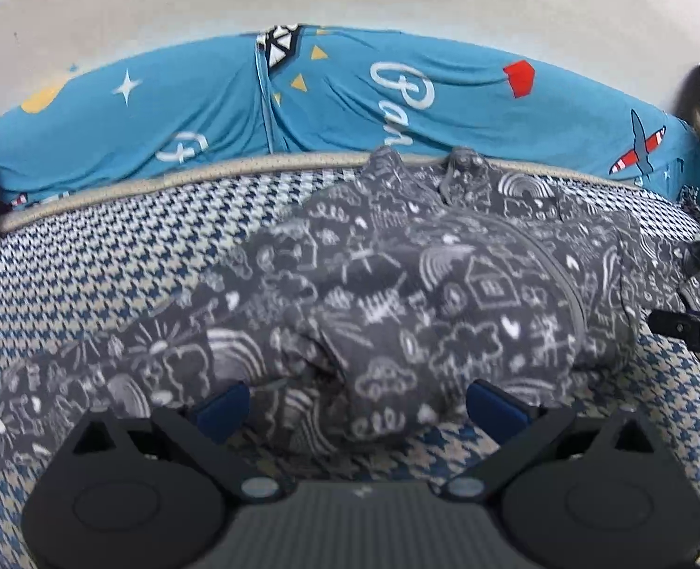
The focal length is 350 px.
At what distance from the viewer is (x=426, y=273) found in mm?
189

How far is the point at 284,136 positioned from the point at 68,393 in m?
0.357

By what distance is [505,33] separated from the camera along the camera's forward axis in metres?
0.400

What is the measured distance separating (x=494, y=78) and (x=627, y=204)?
0.936ft

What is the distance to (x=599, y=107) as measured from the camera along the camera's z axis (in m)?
0.401

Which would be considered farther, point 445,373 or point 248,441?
point 248,441

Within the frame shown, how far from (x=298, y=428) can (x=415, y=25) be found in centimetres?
51.9

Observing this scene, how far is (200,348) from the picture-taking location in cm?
19.3

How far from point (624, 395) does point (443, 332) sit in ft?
0.628

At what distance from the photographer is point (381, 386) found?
6.18 inches

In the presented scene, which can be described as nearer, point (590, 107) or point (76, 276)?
point (76, 276)

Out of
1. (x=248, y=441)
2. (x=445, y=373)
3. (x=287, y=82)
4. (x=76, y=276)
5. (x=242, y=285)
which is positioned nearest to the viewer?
(x=445, y=373)

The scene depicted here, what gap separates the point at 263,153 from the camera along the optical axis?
401 mm

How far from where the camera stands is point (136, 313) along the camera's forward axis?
0.835ft

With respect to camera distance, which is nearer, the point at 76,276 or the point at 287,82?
the point at 76,276

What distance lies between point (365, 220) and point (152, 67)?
35.4cm

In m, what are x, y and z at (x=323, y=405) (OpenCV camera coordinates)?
(-0.014, 0.061, 0.168)

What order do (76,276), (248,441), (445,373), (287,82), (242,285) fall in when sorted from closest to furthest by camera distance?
1. (445,373)
2. (248,441)
3. (242,285)
4. (76,276)
5. (287,82)

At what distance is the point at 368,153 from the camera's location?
41.2cm

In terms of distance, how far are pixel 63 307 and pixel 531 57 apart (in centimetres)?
71.6

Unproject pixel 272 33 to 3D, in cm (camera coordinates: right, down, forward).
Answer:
(-9.9, -31.5, 34.4)

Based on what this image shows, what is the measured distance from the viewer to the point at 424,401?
6.28 inches

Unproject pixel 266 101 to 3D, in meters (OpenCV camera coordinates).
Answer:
(-0.099, -0.217, 0.364)
